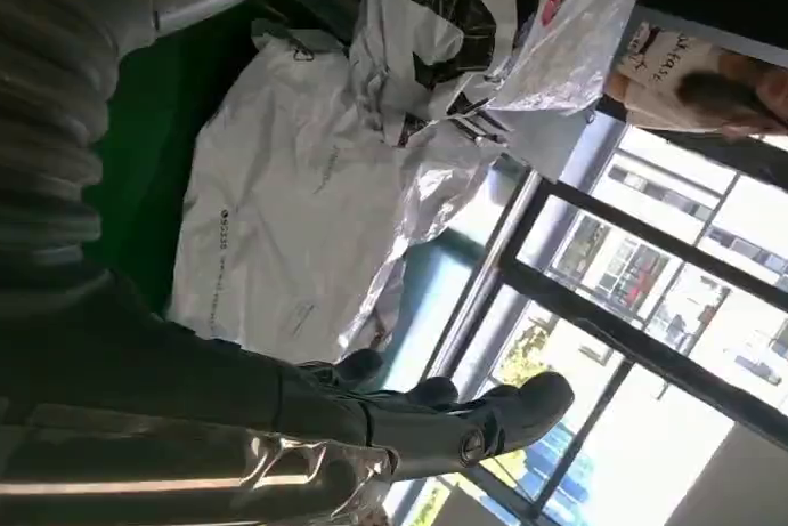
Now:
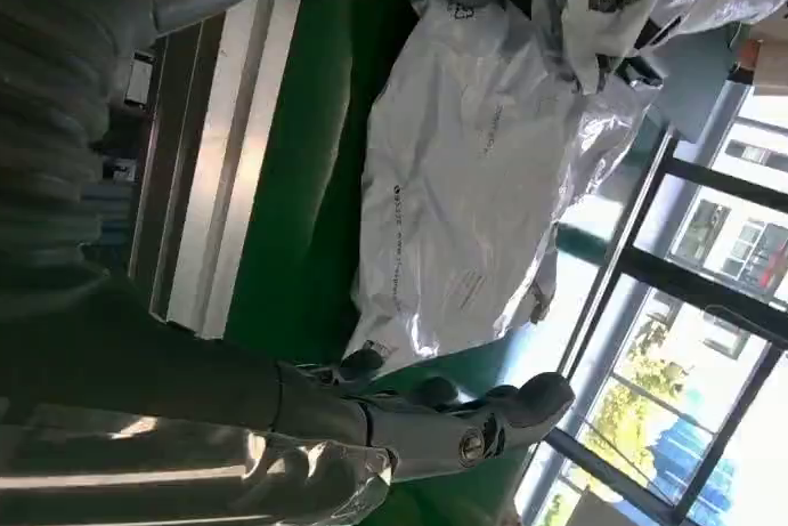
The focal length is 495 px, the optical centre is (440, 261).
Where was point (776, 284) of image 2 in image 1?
[641, 300]
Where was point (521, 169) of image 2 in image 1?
[359, 205]
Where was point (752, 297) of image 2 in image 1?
[614, 313]
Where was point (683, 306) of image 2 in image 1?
[558, 316]
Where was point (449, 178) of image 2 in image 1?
[282, 209]
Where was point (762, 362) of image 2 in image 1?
[619, 371]
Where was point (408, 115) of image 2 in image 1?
[237, 146]
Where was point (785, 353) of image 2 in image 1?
[638, 364]
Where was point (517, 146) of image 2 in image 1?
[354, 184]
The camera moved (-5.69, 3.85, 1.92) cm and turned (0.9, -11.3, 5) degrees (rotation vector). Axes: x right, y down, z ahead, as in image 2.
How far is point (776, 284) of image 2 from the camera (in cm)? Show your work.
Match in image 1: (641, 300)
Lens distortion: small
With the camera's turn undone = (641, 300) rotated by (-0.9, 11.3, -5) degrees = (770, 288)
Shift in x = 770 − 776 = -6 px, too small to triangulate
Estimated depth ≈ 258.4 cm
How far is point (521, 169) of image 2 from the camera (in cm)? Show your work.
Match in image 1: (359, 205)
Lens distortion: small
With the camera's turn undone = (359, 205) rotated by (-0.9, 11.3, -5) degrees = (453, 217)
Shift in x = 453 − 521 = -68 px
Pixels from centre = 453 − 440 = 13 px
Depth = (focal length × move right − pixels from centre × move ahead) ÷ shift = (495 × (-5.69) − 13 × 1.92) ÷ (-68) = (-2816.55 − 24.96) ÷ (-68) = -2841.51 ÷ (-68) = 41.8 cm
